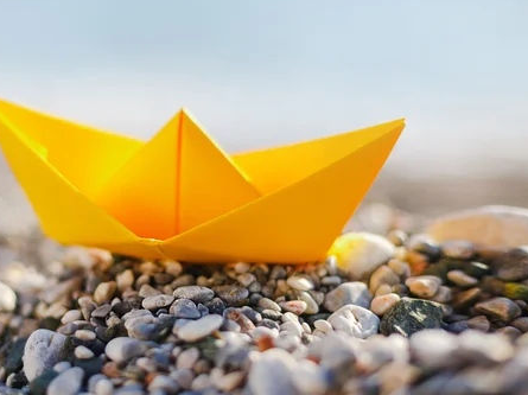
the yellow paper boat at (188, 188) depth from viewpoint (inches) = 14
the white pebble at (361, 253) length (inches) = 1
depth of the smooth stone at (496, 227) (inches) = 15
